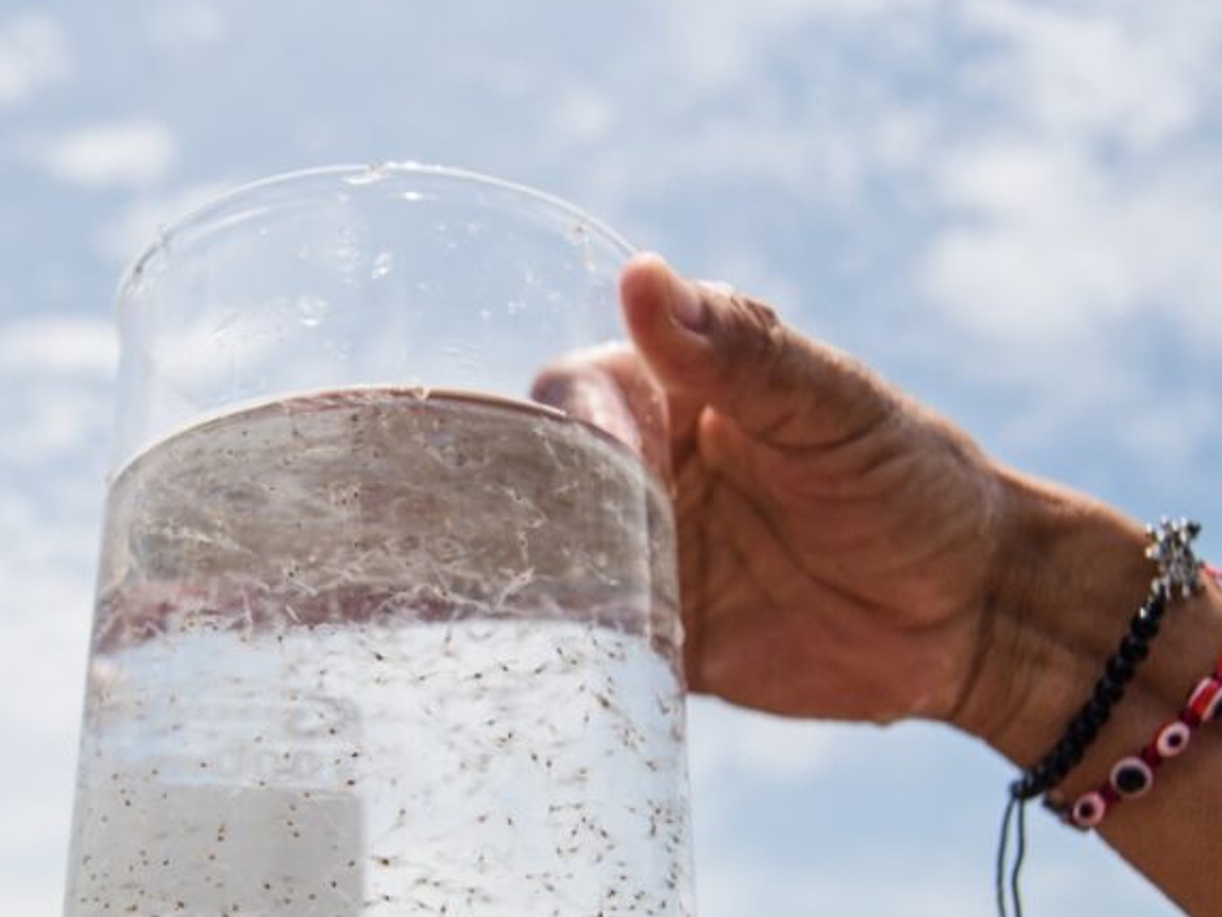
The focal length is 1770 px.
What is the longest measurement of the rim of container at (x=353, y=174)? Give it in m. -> 0.113m
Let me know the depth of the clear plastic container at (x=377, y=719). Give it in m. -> 0.347m
